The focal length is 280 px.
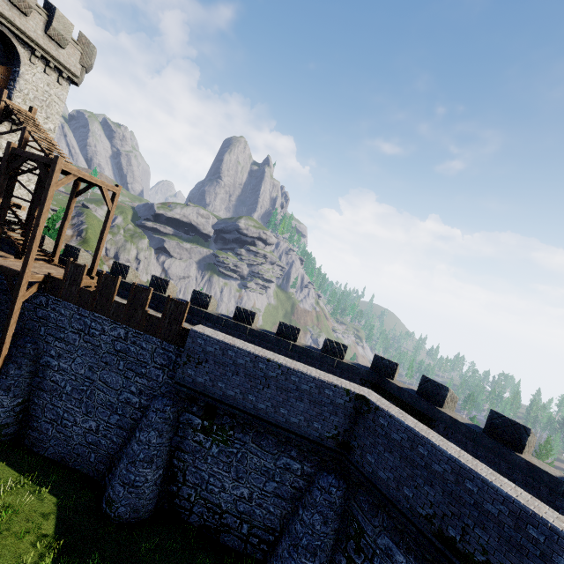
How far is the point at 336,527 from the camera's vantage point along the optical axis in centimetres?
1126

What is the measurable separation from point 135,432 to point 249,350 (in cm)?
689

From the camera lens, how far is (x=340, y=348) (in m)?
16.1

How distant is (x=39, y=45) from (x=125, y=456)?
26.8 metres

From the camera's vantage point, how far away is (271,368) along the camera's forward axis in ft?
40.4

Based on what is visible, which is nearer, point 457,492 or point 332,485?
point 457,492

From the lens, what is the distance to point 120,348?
1420cm

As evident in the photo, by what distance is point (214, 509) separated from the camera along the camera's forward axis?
13.2m

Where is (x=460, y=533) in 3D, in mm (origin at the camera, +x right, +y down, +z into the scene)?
(5147, 7256, 8133)

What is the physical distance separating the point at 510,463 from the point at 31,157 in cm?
2489

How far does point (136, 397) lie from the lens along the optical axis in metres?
14.0

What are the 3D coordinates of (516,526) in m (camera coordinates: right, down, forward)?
(6.06, 6.31, 7.28)

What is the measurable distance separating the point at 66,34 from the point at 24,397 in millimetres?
24401

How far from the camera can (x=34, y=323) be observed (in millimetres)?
15117

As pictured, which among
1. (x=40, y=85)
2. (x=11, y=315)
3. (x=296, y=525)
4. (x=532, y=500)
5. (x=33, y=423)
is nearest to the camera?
(x=532, y=500)

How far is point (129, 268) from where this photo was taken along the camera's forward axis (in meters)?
18.4

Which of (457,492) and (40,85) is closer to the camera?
(457,492)

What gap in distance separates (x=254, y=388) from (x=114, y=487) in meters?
7.59

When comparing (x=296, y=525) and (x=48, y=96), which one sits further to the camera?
(x=48, y=96)

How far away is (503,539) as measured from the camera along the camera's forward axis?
7410mm

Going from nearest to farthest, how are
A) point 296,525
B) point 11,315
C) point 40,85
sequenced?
point 296,525, point 11,315, point 40,85

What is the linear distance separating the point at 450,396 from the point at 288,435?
25.6 ft

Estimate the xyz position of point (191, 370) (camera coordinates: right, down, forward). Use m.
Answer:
(-4.17, 4.09, 13.01)
